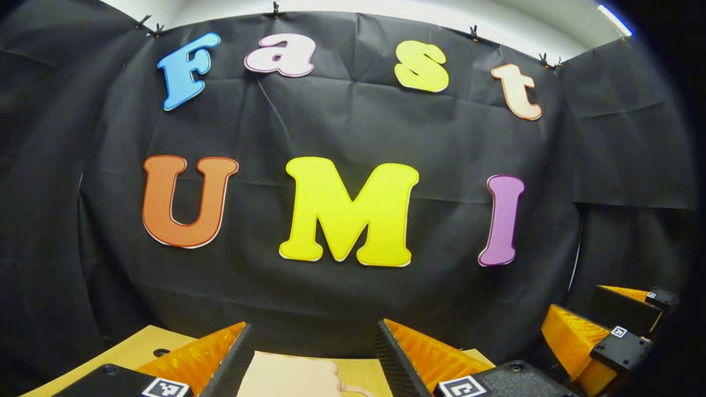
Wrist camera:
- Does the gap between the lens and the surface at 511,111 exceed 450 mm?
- yes
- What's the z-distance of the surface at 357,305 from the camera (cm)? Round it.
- I'd say 61 cm.
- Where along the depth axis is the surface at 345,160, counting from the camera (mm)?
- I'd say 624 mm.
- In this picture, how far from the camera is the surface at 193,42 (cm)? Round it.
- 60 cm.
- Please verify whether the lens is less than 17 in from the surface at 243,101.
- no
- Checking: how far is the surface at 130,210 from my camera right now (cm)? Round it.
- Maybe 55 cm.
